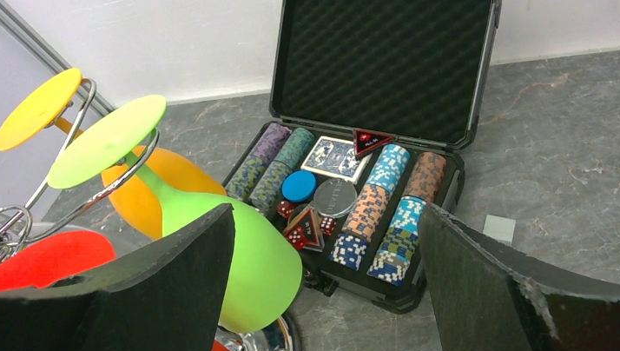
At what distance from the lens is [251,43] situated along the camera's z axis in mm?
734

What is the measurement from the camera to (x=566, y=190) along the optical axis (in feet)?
1.46

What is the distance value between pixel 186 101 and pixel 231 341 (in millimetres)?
587

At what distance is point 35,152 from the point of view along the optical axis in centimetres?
85.9

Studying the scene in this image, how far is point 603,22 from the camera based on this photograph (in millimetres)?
540

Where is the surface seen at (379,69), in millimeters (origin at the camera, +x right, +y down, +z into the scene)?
(102, -156, 542)

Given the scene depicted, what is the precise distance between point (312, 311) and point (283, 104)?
338mm

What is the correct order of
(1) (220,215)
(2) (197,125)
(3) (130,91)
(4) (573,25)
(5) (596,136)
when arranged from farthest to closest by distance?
(3) (130,91), (2) (197,125), (4) (573,25), (5) (596,136), (1) (220,215)

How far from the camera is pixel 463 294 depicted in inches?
3.89

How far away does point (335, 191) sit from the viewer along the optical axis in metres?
0.49

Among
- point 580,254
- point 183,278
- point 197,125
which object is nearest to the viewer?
point 183,278

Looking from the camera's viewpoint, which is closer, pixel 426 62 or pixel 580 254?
pixel 580 254

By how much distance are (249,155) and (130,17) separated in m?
0.41

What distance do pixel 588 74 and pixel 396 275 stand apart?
43.9 cm

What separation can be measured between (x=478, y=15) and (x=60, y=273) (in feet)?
1.63

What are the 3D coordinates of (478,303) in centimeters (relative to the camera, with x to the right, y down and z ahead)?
(4.1, 3.1, 8.8)

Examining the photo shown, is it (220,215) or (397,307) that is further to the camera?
(397,307)

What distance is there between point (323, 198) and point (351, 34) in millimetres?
257

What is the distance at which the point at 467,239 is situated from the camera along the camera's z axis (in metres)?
0.10

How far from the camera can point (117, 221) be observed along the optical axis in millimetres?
703

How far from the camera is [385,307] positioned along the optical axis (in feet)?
1.38

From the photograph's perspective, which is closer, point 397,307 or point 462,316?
point 462,316

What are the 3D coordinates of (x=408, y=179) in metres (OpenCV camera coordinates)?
(0.124, 0.005, 0.466)
